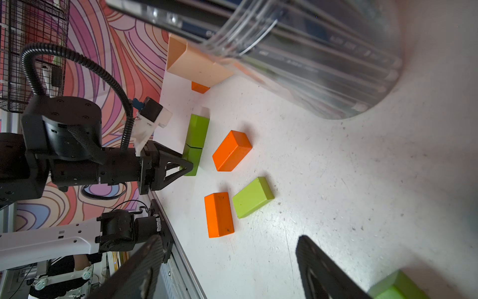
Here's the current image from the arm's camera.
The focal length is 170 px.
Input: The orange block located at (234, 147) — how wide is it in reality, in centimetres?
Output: 3.9 centimetres.
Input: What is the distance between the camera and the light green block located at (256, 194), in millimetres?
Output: 217 millimetres.
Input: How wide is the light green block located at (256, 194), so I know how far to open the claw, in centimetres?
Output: 3.2 centimetres.
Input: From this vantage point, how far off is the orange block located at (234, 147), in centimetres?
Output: 23.6 centimetres.
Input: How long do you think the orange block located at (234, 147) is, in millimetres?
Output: 67 millimetres.
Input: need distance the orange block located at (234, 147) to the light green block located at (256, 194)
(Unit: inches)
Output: 2.6 inches.
